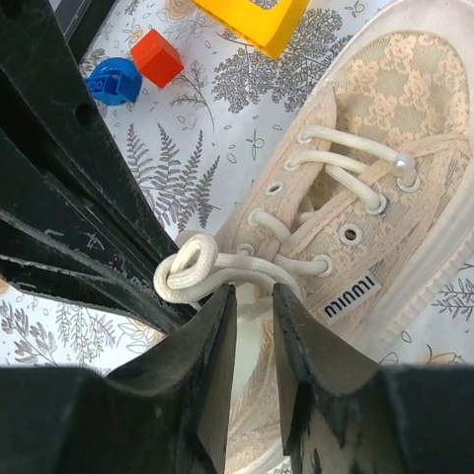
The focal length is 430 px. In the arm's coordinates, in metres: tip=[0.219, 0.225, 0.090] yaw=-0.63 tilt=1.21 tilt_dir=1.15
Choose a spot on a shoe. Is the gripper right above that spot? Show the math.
Shoe: at (360, 221)
Where the gripper would land: (265, 297)
Gap right in the image ~ 0.032 m
Gap up in the image ~ 0.029 m
Image right, in the arm's axes = (cos(yaw), sin(yaw)) = (cos(-0.63), sin(-0.63)) = (0.808, -0.589)
Image up, in the arm's axes = (-sin(yaw), cos(yaw)) = (0.589, 0.808)
Move = gap right * image right + gap up * image up = 0.032 * (0.808, -0.589) + 0.029 * (0.589, 0.808) = (0.043, 0.005) m
Target = tip + move = (0.219, 0.225) + (0.043, 0.005) = (0.262, 0.230) m
Length of the move = sqrt(0.043**2 + 0.005**2) = 0.043 m
Lined up (within 0.02 m)? 0.043 >= 0.02, so no
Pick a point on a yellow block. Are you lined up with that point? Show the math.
Yellow block: at (265, 27)
Where the gripper would land: (265, 297)
Gap right in the image ~ -0.030 m
Gap up in the image ~ 0.181 m
Image right, in the arm's axes = (cos(yaw), sin(yaw)) = (cos(-0.63), sin(-0.63)) = (0.808, -0.589)
Image up, in the arm's axes = (-sin(yaw), cos(yaw)) = (0.589, 0.808)
Move = gap right * image right + gap up * image up = -0.030 * (0.808, -0.589) + 0.181 * (0.589, 0.808) = (0.082, 0.164) m
Target = tip + move = (0.219, 0.225) + (0.082, 0.164) = (0.301, 0.389) m
Length of the move = sqrt(0.082**2 + 0.164**2) = 0.183 m
Lined up (within 0.02 m)? 0.183 >= 0.02, so no
